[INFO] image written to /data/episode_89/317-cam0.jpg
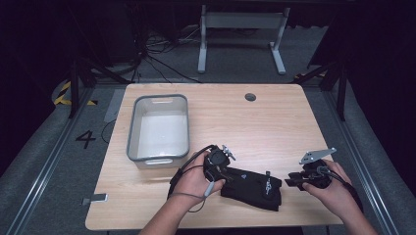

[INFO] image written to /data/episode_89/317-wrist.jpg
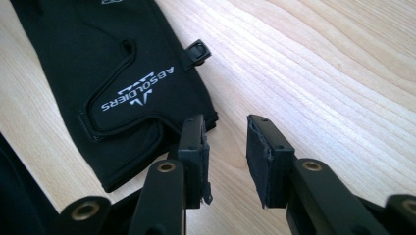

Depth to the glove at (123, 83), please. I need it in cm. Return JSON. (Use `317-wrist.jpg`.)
{"answer_cm": 13.9}
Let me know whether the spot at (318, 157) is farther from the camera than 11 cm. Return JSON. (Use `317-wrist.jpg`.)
{"answer": true}
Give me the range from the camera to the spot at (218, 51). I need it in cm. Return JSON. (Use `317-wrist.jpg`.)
{"answer_cm": 17.3}
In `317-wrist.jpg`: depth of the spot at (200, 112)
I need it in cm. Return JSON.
{"answer_cm": 13.7}
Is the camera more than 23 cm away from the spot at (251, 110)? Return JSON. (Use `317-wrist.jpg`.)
{"answer": false}
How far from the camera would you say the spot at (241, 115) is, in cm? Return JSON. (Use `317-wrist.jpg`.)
{"answer_cm": 15.9}
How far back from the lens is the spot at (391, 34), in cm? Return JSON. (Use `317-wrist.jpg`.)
{"answer_cm": 16.3}
